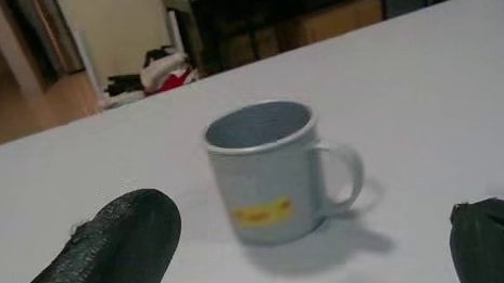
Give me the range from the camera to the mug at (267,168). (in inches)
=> Somewhere near 11.2in.
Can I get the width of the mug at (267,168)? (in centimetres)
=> Around 9.1cm, I'd say.
